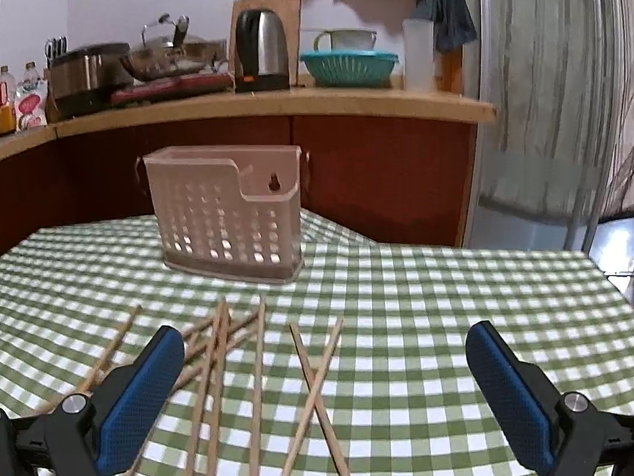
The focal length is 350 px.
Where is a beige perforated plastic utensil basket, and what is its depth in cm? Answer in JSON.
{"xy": [227, 206], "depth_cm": 36.4}
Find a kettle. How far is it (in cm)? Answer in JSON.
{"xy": [262, 52], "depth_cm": 77.5}
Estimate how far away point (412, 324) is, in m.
0.331
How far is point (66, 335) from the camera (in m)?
0.294
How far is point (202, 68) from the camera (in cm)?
94.8
